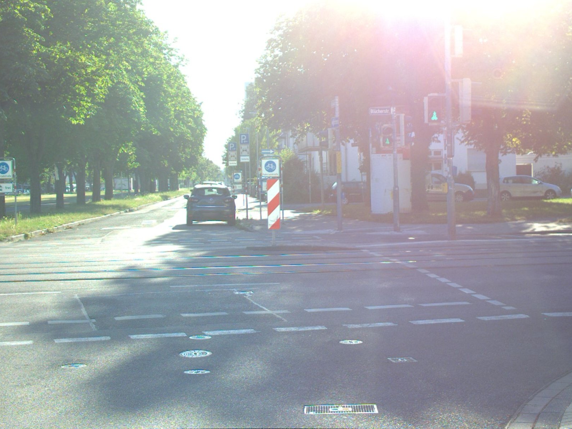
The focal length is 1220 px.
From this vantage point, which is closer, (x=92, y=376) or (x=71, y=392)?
(x=71, y=392)

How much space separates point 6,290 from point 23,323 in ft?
11.3

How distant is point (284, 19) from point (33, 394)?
50.1 m

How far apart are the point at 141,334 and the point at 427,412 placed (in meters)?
4.46

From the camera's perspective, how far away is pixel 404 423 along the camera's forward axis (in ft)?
25.3

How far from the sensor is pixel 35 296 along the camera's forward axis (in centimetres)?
1557

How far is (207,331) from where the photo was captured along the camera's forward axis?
12.2m

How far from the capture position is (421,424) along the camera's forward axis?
7787mm

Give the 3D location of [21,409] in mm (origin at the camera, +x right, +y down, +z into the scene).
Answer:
(-1807, 1323, 8351)

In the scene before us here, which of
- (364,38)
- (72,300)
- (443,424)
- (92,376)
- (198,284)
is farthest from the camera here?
(364,38)

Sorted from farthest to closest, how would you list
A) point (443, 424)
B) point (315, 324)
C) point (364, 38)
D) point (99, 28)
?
point (99, 28) → point (364, 38) → point (315, 324) → point (443, 424)

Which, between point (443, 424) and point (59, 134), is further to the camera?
point (59, 134)

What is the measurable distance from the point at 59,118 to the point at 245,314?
47.7 m

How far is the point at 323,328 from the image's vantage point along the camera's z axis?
12083 millimetres

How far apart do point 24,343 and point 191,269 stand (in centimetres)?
802

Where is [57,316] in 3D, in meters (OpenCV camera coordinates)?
(-2.53, 1.12, 13.48)

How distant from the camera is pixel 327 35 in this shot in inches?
1700

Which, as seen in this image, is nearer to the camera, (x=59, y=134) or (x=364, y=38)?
(x=364, y=38)

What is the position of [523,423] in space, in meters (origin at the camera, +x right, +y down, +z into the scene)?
(1.53, 1.33, 7.90)

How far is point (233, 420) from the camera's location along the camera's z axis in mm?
7941

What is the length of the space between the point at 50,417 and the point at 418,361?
336cm

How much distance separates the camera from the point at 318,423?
7.80m

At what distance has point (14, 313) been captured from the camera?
45.5 feet
